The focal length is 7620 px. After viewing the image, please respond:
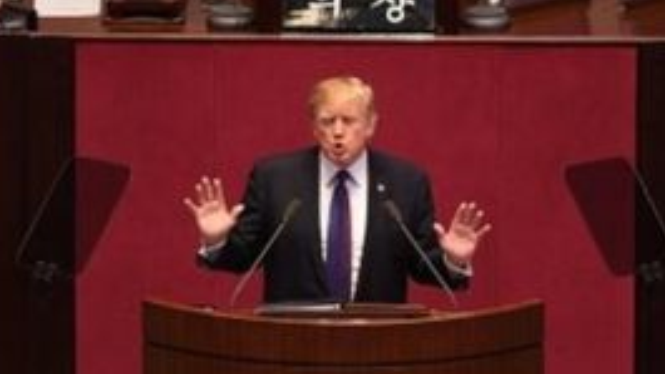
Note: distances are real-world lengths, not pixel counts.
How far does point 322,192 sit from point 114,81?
0.99m

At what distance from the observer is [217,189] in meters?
16.6

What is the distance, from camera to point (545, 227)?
1739cm

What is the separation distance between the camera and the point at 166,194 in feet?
56.9

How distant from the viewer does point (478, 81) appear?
17.2m

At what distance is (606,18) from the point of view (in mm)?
18080

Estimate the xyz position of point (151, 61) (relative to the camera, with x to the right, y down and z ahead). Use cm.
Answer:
(-41, -28, 1727)

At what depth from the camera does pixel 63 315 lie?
1745cm

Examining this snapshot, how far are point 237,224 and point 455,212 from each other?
989 mm

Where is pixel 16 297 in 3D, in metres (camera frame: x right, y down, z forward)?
(-0.73, 0.25, 17.47)

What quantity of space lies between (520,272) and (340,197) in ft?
3.41

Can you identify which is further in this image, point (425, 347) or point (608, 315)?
point (608, 315)

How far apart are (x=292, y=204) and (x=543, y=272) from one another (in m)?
1.65

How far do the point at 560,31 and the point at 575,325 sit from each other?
676 mm

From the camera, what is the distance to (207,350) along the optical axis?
1494 centimetres

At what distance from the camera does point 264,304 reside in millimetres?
15546

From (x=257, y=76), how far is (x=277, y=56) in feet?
0.23

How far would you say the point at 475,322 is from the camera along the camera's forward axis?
1490 cm

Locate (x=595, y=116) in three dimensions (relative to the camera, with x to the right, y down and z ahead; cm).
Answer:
(60, -16, 1730)
